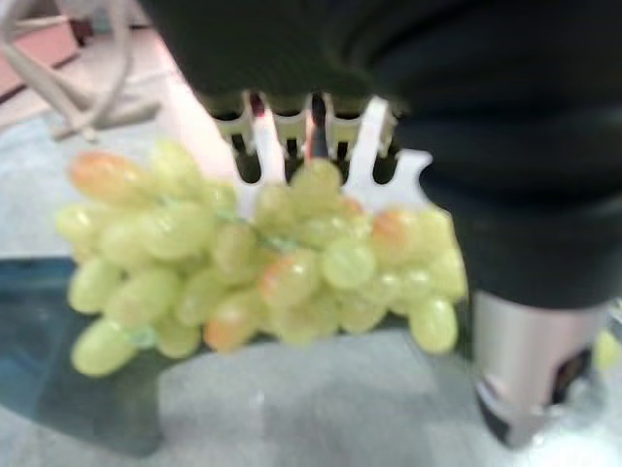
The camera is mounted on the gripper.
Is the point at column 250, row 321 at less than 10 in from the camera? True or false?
True.
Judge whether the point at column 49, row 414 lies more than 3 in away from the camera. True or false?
True.
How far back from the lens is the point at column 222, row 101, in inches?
Estimated at 3.4 in.
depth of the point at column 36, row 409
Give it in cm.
Maybe 13.7 cm.
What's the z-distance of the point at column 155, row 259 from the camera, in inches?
Around 4.6 in.
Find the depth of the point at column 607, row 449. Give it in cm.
It's roughly 12.0 cm from the lens.
